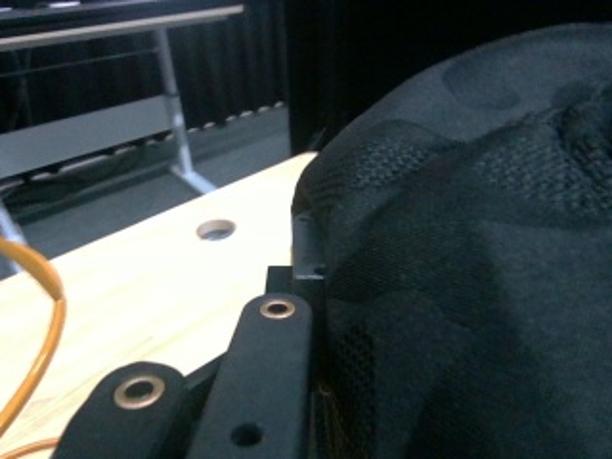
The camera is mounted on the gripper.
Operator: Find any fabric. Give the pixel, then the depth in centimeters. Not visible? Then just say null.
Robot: (507, 266), 6 cm
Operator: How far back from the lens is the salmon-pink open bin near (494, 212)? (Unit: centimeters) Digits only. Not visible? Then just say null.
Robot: null
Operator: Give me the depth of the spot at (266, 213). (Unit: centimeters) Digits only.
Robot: 55
